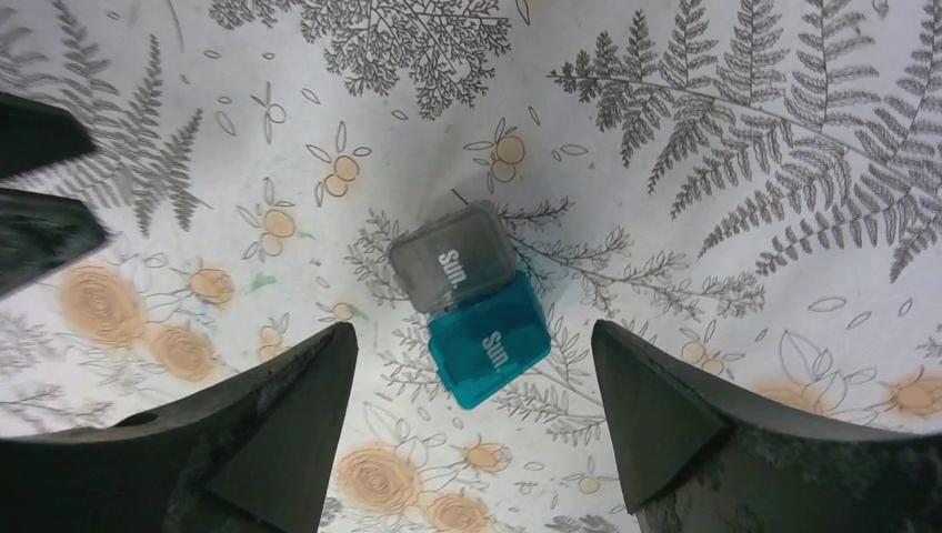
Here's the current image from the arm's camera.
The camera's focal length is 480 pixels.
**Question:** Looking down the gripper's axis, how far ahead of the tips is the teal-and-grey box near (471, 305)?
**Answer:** 1.3 cm in the pointing direction.

